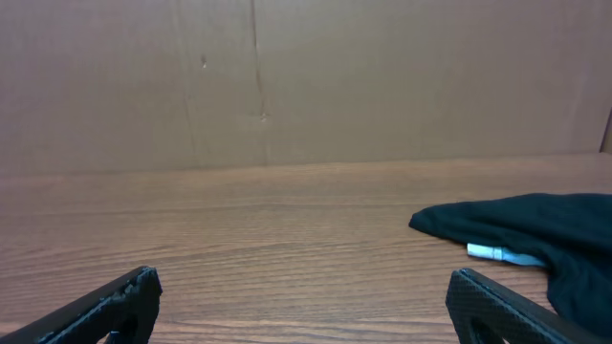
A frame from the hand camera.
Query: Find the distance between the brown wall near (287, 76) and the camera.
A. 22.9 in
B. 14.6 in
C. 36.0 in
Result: A. 22.9 in
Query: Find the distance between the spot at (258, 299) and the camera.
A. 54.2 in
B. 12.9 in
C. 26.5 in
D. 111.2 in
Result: B. 12.9 in
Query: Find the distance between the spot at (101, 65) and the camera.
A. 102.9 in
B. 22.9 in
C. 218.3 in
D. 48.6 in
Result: B. 22.9 in
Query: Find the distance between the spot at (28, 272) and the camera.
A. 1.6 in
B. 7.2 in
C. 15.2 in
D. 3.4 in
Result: C. 15.2 in
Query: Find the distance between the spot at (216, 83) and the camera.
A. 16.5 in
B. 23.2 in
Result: B. 23.2 in
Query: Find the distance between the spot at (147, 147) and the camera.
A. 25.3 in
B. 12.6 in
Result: A. 25.3 in
